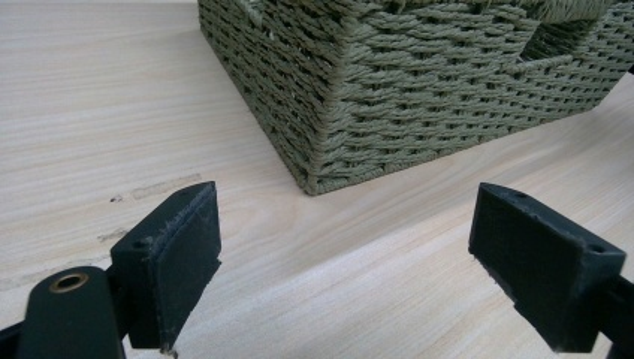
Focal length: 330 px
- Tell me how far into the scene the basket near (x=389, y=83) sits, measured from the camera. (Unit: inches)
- 6.9 in, roughly.
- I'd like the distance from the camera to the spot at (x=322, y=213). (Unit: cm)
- The camera is 20.4 cm from the spot at (x=322, y=213).
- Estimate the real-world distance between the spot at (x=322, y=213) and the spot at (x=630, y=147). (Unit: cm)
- Roughly 33.7 cm.
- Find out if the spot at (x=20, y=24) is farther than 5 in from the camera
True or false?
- True
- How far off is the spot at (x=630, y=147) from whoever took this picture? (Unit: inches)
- About 12.7 in.
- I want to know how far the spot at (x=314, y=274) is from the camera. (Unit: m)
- I'd say 0.175 m.
